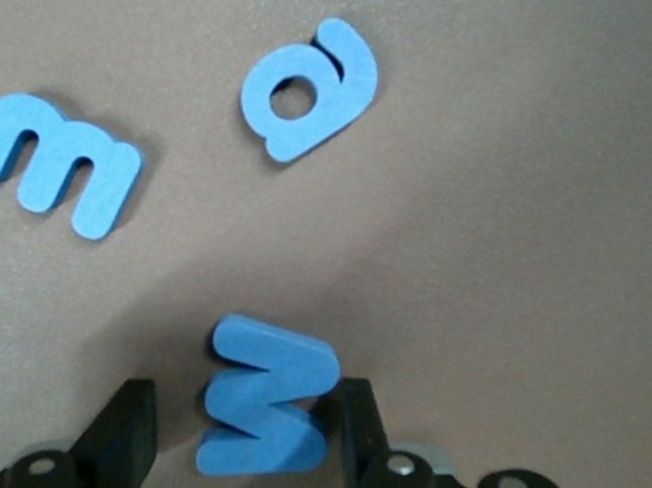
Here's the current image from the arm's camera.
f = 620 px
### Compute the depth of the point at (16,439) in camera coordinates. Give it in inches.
6.0

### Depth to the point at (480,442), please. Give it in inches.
6.6

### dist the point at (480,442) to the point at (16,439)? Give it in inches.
4.6

